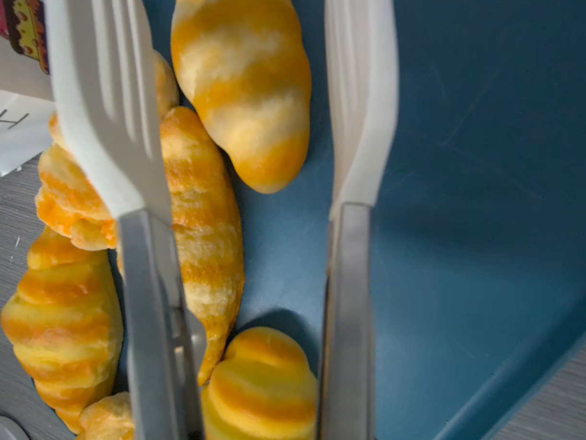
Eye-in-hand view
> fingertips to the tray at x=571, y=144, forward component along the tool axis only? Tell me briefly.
66 mm along the approach axis.
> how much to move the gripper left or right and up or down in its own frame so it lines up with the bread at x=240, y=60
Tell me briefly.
Shift 7 mm to the left and 88 mm up.
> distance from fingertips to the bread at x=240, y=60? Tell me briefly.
Around 126 mm to the bread at x=240, y=60.
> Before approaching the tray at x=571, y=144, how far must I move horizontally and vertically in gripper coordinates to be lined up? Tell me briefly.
Move 124 mm to the right and 60 mm up.
